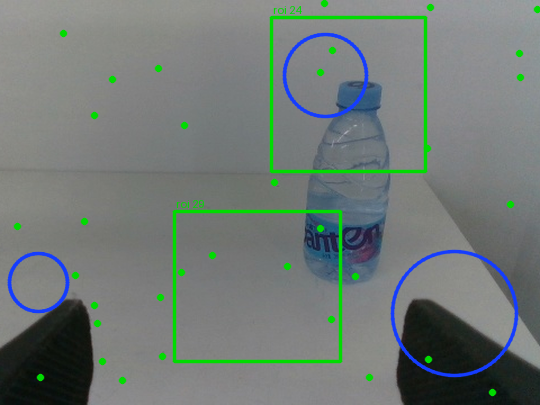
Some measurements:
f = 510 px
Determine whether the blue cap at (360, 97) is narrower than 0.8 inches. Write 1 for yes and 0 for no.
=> 0
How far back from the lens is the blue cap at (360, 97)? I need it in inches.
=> 14.9
